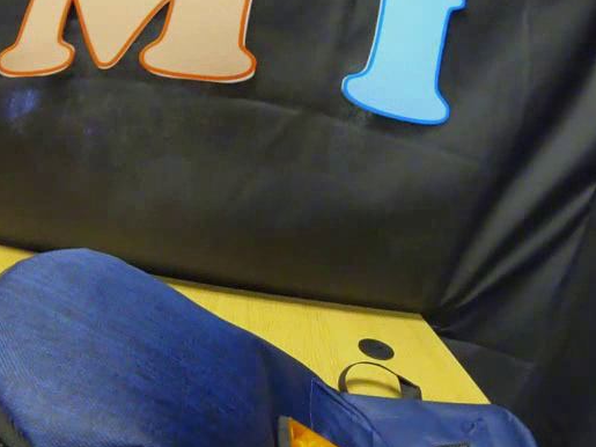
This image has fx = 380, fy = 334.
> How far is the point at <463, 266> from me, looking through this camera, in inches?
21.4 inches
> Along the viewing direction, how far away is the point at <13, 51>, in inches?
13.1 inches
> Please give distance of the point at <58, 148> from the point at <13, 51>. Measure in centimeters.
18.5 centimeters
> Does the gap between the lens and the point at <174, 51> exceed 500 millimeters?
no
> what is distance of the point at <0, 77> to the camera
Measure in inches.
14.1 inches
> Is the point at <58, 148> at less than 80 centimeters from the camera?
yes
